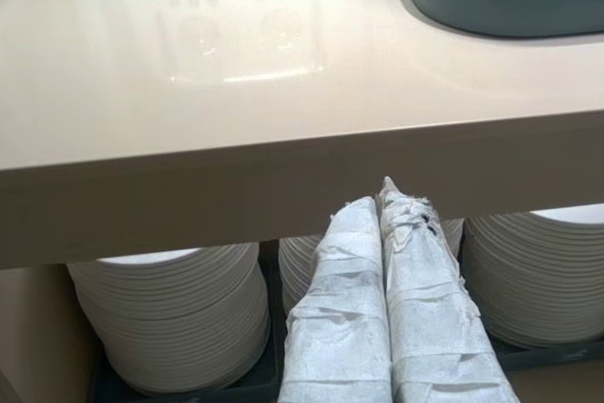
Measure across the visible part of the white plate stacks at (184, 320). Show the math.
Actual size ≈ 22.1 cm
Opposite edges: (95, 331), (269, 311)
Apparent size = √((269 - 95)² + (331 - 311)²) = 175 px
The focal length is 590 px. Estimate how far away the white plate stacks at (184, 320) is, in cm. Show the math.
Distance = focal length × actual size / apparent size = 590 × 22.1 / 175 = 74.5 cm
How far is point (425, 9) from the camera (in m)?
0.547
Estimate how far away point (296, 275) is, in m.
0.730
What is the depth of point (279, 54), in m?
0.505
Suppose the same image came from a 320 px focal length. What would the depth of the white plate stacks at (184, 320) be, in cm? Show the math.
Distance = focal length × actual size / apparent size = 320 × 22.1 / 175 = 40.4 cm
